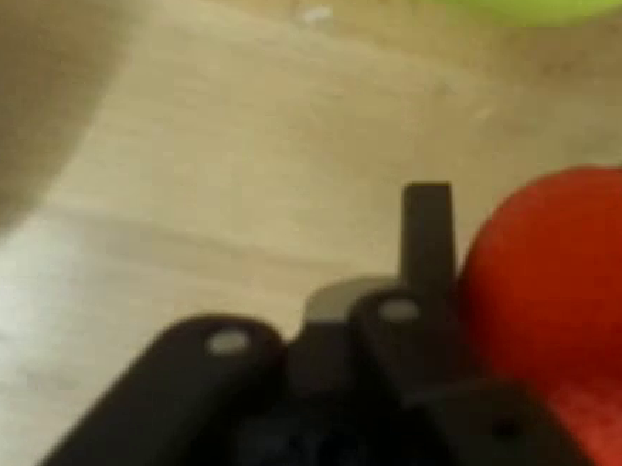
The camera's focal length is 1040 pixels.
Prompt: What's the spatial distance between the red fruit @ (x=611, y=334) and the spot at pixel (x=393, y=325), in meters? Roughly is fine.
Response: 0.03

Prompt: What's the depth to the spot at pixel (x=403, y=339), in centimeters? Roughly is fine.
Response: 11

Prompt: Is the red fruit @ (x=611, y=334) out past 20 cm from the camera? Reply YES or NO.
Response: NO

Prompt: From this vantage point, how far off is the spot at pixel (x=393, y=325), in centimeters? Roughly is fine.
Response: 12

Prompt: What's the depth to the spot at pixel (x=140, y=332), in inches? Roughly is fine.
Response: 8

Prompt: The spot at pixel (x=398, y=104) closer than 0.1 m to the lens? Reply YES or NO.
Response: NO

